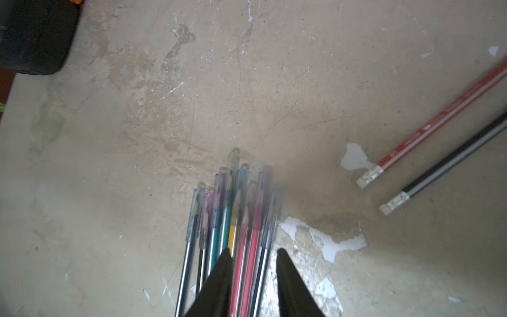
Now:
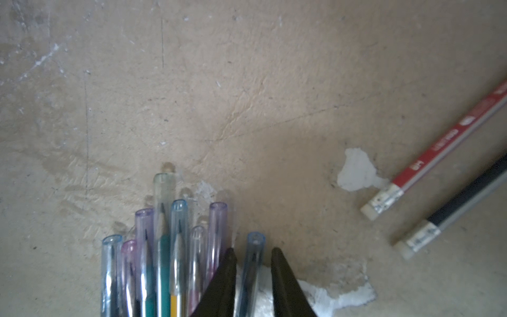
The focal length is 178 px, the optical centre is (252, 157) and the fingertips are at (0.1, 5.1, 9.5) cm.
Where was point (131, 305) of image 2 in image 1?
[205, 231]
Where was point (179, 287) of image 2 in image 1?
[236, 221]
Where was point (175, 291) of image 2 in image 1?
[234, 223]
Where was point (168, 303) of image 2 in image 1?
[228, 231]
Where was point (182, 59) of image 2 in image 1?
[250, 90]
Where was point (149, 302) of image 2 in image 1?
[216, 231]
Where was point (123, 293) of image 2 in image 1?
[200, 224]
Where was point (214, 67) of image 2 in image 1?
[268, 94]
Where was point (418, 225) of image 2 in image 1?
[396, 194]
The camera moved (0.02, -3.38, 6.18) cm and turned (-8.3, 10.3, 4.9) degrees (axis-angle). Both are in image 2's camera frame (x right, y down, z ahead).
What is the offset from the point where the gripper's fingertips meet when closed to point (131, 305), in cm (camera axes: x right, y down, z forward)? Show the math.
In image 1: (205, 231)
Lens distortion: small
Without the rotation = (205, 231) rotated by (8.3, -10.3, -4.9) degrees = (178, 211)
Parallax in y = 211 - 305 = -94 px
Pixels from centre = 211 - 157 = 54 px
Depth = (focal length * move down - pixels from centre * move ahead) / parallax = (178 * (-3.38) - 54 * 6.18) / (-94) = (-601.64 - 333.72) / (-94) = -935.36 / (-94) = 10.0 cm
Right of the camera ≈ -6.8 cm
Down from the camera ≈ 7.7 cm
Offset = (right, down, depth) - fingertips = (-6.8, 7.7, 10.0) - (0.1, 5.1, 9.5) = (-6.9, 2.6, 0.5) cm
Would closing now pinch that exact spot? no
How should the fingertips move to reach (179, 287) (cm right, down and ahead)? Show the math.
In image 1: (236, 221)
Lens distortion: small
Without the rotation = (236, 221) rotated by (8.3, -10.3, -4.9) degrees = (209, 197)
Parallax in y = 197 - 287 = -90 px
Pixels from centre = 197 - 157 = 40 px
Depth = (focal length * move down - pixels from centre * move ahead) / parallax = (178 * (-3.38) - 40 * 6.18) / (-90) = (-601.64 - 247.2) / (-90) = -848.84 / (-90) = 9.4 cm
Right of the camera ≈ -3.9 cm
Down from the camera ≈ 6.4 cm
Offset = (right, down, depth) - fingertips = (-3.9, 6.4, 9.4) - (0.1, 5.1, 9.5) = (-4.0, 1.3, -0.1) cm
Would closing now pinch that exact spot? maybe
